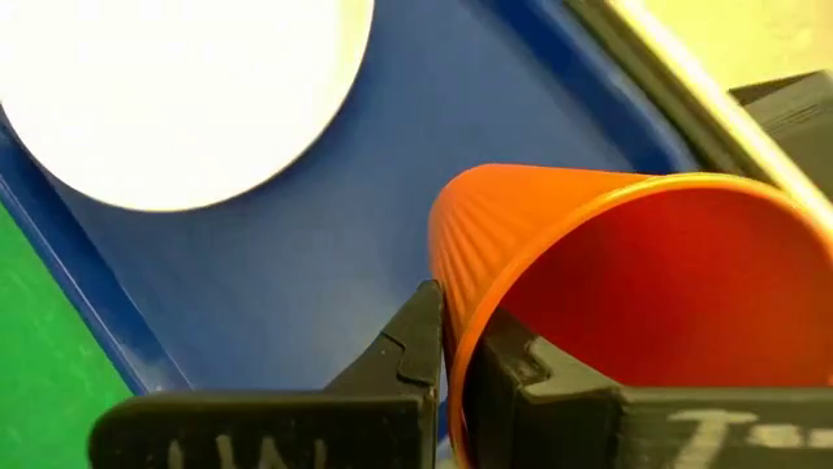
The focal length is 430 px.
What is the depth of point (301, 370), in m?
0.27
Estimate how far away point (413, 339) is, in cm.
7.3
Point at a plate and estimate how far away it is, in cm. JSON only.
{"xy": [172, 95], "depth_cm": 28.1}
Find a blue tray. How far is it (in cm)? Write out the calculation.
Location: (238, 293)
Opposite edges: (67, 291), (638, 92)
Size in the image = √((638 - 67)² + (291 - 92)²) = 605 px
Physical size ≈ 37.3 cm
Depth = focal length · physical size / size in the image = 430 · 37.3 / 605 = 26.5 cm
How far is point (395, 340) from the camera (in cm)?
7.3
